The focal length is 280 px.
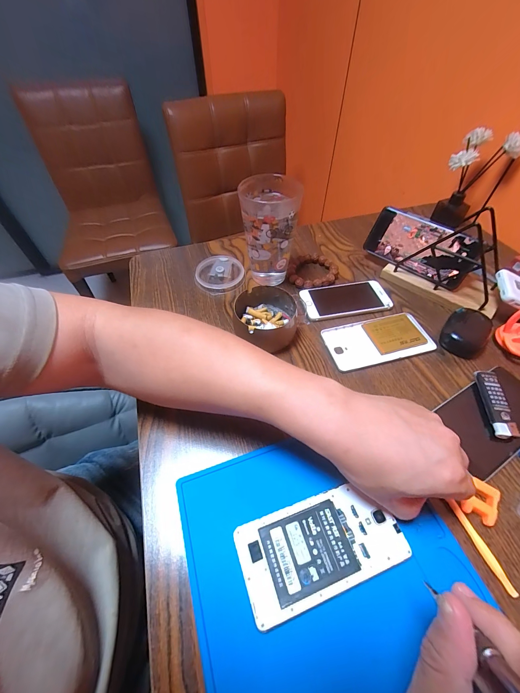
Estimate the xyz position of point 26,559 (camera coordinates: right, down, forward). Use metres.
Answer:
(-0.191, 0.174, 0.225)

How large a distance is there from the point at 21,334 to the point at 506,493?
454 mm

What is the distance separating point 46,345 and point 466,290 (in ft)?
1.77

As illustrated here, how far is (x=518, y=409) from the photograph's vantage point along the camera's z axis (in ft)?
1.02

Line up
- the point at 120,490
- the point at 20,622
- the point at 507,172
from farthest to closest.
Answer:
the point at 507,172, the point at 120,490, the point at 20,622

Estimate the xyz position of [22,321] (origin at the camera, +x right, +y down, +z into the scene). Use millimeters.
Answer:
(-179, -19, 208)

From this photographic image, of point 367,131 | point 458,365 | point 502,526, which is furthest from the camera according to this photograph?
point 367,131

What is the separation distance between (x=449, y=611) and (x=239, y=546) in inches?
6.21

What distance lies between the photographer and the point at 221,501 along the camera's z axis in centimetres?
27.0

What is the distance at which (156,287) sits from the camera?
0.47 m

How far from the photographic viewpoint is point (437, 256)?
435 mm

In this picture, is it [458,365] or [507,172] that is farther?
[507,172]

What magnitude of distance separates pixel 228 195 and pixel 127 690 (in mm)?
1161

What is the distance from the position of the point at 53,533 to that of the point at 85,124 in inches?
57.37

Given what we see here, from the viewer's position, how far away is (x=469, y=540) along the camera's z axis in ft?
0.82

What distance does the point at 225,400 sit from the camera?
0.23 metres

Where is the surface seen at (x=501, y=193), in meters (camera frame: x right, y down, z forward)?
(0.546, -0.347, 0.623)

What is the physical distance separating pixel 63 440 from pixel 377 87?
1.43 m

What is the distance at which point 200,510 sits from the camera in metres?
0.27

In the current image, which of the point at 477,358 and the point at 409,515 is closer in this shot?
the point at 409,515

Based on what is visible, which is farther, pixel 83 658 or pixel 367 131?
pixel 367 131

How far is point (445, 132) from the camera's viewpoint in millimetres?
1160

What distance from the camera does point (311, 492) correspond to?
0.27 meters
